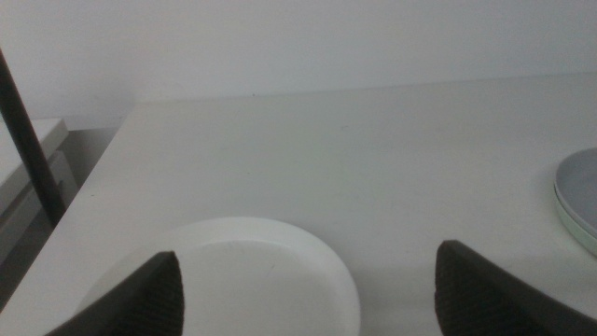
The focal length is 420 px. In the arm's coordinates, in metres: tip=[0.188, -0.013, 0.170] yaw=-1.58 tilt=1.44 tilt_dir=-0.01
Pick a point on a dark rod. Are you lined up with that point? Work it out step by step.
Dark rod: pixel (29, 139)
Going straight down, the gripper lands: below the image
Offset right in the image ≈ -0.248 m
Offset up in the image ≈ 0.261 m
Image right, in the arm's axes = (cos(yaw), sin(yaw)) = (cos(-1.58), sin(-1.58)) = (-0.009, -1.000)
Image up, in the arm's axes = (-sin(yaw), cos(yaw)) = (1.000, -0.009)
Move = offset right × image right + offset up × image up = -0.248 × (-0.009, -1.000) + 0.261 × (1.000, -0.009) = (0.263, 0.246) m
Goal = tip + move = (0.188, -0.013) + (0.263, 0.246) = (0.451, 0.233) m
Distance to move = √(0.263² + 0.246²) = 0.360 m
Lined up (within 0.02 m)? 0.360 ≥ 0.02, so no
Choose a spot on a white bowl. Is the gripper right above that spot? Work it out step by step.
White bowl: pixel (242, 275)
Going straight down, the gripper lands: below the image
Offset right in the image ≈ -0.052 m
Offset up in the image ≈ 0.147 m
Image right, in the arm's axes = (cos(yaw), sin(yaw)) = (cos(-1.58), sin(-1.58)) = (-0.009, -1.000)
Image up, in the arm's axes = (-sin(yaw), cos(yaw)) = (1.000, -0.009)
Move = offset right × image right + offset up × image up = -0.052 × (-0.009, -1.000) + 0.147 × (1.000, -0.009) = (0.147, 0.051) m
Goal = tip + move = (0.188, -0.013) + (0.147, 0.051) = (0.335, 0.038) m
Distance to move = √(0.147² + 0.051²) = 0.156 m
Lined up (within 0.02 m)? 0.156 ≥ 0.02, so no
